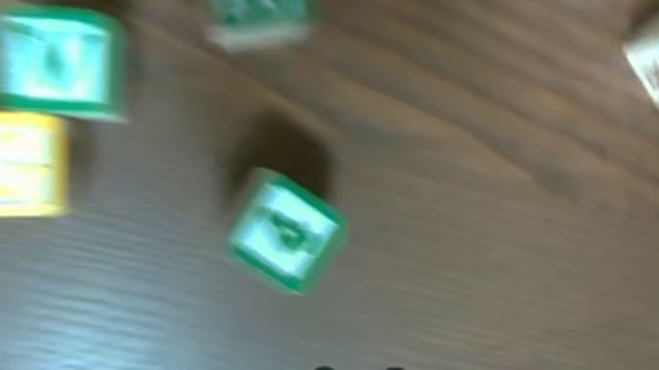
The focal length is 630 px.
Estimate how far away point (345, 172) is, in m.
0.237
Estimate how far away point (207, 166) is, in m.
0.226
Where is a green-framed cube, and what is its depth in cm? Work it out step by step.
Position in the image: (60, 45)
Opposite edges: (56, 115), (60, 7)
Size in the image = sqrt((60 - 56)^2 + (115 - 7)^2) = 108 px
Physical size ≈ 3.2 cm
Depth = focal length * physical size / size in the image = 630 * 3.2 / 108 = 18.7 cm
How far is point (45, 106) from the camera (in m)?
0.184
